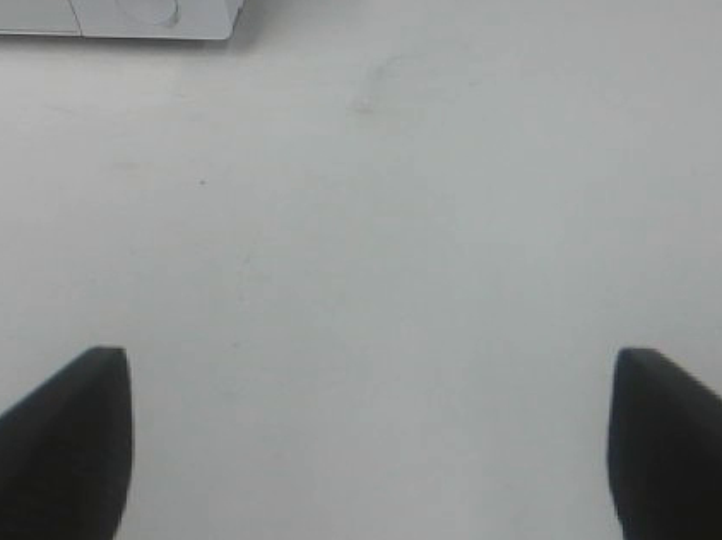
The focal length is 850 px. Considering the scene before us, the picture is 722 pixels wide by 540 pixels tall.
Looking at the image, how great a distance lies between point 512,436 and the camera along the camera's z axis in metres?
0.37

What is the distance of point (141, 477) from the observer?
1.209 ft

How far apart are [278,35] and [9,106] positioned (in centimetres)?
16.7

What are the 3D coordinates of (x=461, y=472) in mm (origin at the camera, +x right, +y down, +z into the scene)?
(41, 83, 363)

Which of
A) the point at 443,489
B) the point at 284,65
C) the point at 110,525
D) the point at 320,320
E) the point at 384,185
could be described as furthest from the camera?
the point at 284,65

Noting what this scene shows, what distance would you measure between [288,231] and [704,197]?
21.7cm

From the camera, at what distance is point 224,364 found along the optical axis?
1.303 feet

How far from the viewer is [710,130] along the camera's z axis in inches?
18.54

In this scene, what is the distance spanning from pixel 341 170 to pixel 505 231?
0.316 ft

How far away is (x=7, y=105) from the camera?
507 mm

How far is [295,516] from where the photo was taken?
0.36m

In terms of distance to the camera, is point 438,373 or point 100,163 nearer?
point 438,373

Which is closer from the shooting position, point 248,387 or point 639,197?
point 248,387

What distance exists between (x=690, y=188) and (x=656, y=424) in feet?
1.22

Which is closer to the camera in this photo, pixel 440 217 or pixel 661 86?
pixel 440 217

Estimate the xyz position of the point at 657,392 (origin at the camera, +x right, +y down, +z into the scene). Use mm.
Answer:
(36, 15, 106)

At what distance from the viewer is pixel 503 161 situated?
464mm

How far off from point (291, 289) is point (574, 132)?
0.18m

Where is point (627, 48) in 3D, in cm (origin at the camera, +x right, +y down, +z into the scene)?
(16.4, -13.6, 51.5)

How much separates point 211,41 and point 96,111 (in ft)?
0.28

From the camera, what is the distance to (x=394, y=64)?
1.689 ft

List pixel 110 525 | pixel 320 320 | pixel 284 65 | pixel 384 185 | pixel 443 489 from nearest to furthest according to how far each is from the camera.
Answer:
pixel 110 525
pixel 443 489
pixel 320 320
pixel 384 185
pixel 284 65

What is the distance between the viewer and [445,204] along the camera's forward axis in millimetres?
447
